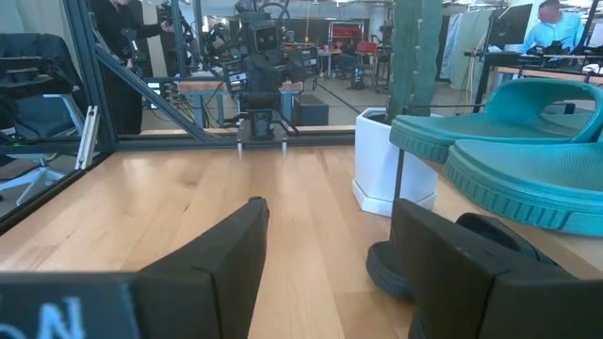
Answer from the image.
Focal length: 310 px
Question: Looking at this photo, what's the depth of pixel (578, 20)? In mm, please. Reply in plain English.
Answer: Its depth is about 2806 mm.

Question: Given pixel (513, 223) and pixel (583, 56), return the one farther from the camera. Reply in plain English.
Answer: I'd go with pixel (583, 56).

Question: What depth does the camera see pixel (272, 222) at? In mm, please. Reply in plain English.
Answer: About 450 mm from the camera.

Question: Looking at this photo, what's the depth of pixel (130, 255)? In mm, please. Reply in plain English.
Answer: Close to 374 mm.

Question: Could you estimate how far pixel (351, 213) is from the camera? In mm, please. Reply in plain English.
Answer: Close to 474 mm.

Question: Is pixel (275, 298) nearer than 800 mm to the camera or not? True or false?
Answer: true

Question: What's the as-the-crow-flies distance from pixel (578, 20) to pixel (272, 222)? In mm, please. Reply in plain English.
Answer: I get 3788 mm.

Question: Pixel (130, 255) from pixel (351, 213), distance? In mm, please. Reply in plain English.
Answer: Around 306 mm.

